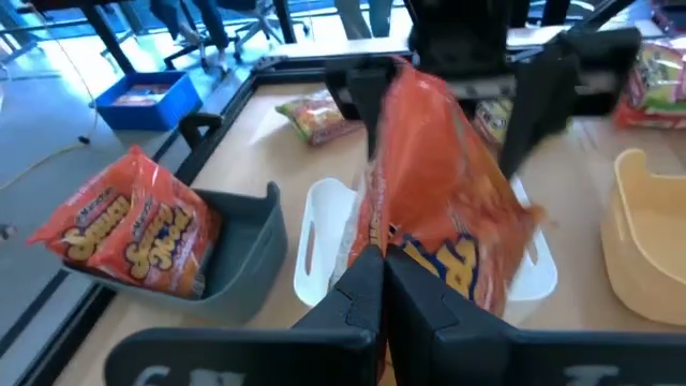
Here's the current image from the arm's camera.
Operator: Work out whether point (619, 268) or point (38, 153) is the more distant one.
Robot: point (38, 153)
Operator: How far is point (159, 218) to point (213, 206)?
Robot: 3.5 inches
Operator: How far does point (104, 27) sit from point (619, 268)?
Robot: 121.0 inches
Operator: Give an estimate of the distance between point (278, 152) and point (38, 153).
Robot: 103.6 inches
